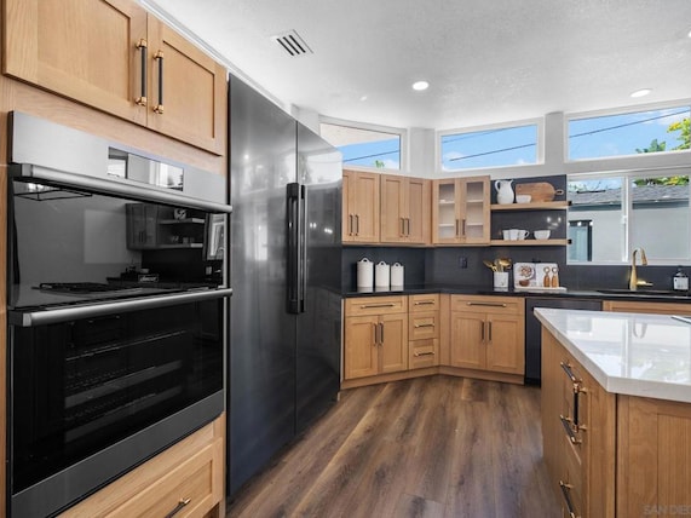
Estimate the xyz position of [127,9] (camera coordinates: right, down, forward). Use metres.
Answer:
(-0.71, -0.82, 1.19)

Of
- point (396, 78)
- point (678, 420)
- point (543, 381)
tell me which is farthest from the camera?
point (396, 78)

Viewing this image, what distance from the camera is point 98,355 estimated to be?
3.58ft

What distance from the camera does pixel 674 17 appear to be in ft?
7.79

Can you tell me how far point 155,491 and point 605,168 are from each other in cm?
473

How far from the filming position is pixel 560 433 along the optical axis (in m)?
1.71

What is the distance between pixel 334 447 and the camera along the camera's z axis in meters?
2.40

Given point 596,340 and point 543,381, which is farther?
point 543,381

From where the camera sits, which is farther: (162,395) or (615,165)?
(615,165)

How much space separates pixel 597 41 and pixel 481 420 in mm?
2951

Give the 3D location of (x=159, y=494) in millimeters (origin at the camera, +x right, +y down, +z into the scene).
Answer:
(-670, 847, 1307)

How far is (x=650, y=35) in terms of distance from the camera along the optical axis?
2564 mm

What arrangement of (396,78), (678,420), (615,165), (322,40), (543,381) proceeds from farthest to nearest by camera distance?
1. (615,165)
2. (396,78)
3. (322,40)
4. (543,381)
5. (678,420)

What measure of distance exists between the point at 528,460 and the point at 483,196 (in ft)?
9.13

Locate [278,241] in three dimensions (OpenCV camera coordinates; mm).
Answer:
(-387, -102, 2112)

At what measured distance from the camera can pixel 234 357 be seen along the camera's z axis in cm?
173

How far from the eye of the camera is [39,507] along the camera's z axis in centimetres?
94

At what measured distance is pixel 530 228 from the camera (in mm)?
4137

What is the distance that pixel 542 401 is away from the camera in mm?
2201

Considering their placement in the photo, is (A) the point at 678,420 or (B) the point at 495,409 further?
(B) the point at 495,409

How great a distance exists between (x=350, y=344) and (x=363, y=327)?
0.21m

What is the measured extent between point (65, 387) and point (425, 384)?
10.6 feet

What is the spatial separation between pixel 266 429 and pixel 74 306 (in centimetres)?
133
